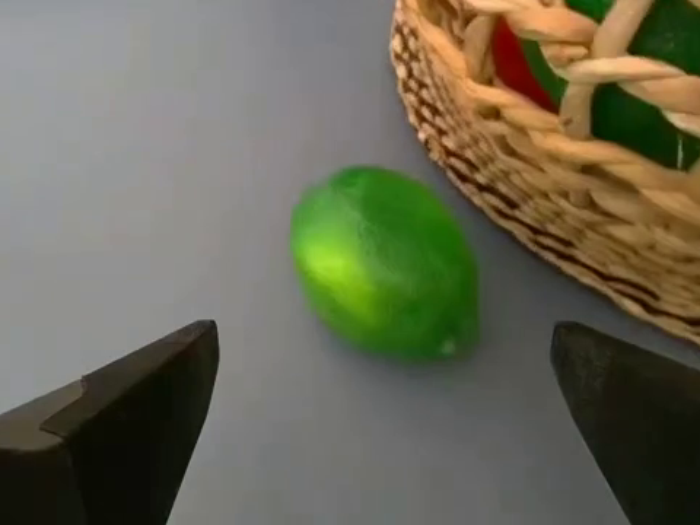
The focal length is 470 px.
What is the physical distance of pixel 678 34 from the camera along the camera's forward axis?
0.073 meters

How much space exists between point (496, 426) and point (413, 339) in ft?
0.135

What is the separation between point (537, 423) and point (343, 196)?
0.088 m

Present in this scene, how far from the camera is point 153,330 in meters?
0.167

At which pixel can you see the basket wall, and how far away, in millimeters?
[570, 219], 133 millimeters

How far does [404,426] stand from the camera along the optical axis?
14.2 centimetres

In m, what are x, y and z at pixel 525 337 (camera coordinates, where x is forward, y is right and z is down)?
(0.153, 0.057, 0.024)

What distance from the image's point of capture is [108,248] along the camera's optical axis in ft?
0.620

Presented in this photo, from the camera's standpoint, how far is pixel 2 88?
0.256 m

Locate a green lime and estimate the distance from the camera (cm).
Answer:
(384, 263), 12.5 cm

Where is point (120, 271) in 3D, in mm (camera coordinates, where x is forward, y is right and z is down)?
(182, -90, 4)

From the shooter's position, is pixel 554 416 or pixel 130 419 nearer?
pixel 130 419

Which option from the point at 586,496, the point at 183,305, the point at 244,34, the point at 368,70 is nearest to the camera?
the point at 586,496

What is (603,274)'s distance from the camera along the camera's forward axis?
0.149m

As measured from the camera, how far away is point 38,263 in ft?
0.617

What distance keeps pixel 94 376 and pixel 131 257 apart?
12.0 centimetres

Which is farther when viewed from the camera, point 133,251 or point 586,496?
point 133,251

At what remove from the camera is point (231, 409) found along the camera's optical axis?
0.149 metres

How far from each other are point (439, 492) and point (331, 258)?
7.2cm
